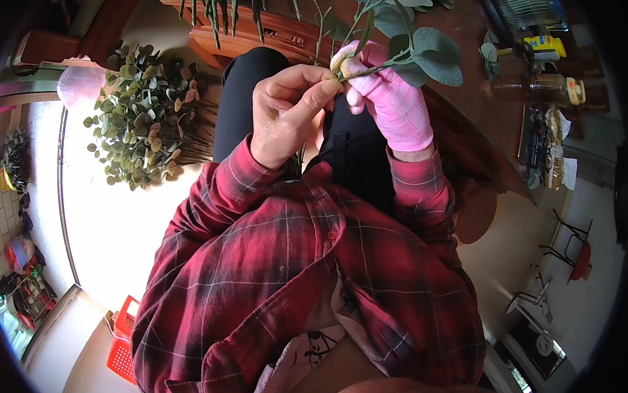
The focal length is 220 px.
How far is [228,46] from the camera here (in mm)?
413

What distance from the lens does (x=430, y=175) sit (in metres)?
0.238

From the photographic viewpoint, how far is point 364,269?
0.190m

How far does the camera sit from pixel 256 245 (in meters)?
0.185

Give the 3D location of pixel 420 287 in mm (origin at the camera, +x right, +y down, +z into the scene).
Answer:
(106, 89, 179)

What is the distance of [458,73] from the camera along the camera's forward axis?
0.364ft

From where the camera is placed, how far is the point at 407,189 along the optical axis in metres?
0.272

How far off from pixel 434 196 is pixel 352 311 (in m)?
0.195

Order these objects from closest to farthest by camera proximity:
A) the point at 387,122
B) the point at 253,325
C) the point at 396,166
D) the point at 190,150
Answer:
1. the point at 253,325
2. the point at 387,122
3. the point at 396,166
4. the point at 190,150

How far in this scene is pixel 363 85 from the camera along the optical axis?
0.176 m

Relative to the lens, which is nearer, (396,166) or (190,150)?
(396,166)

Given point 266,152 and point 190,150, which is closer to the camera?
point 266,152

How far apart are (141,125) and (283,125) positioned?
65.7 centimetres

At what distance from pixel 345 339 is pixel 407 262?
0.320 ft

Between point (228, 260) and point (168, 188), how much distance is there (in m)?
0.791

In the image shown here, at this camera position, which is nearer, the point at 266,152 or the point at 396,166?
the point at 266,152

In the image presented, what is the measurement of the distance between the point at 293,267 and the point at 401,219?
21.4cm

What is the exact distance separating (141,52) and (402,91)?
89.8cm

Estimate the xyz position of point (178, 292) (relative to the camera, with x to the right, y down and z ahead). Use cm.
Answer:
(-12.4, 9.0, 15.5)

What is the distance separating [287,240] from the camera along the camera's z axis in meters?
0.189

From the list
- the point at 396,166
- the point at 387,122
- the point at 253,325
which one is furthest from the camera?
the point at 396,166

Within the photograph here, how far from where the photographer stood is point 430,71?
113 millimetres

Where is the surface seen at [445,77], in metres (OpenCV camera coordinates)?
(0.091, -0.080, 0.110)
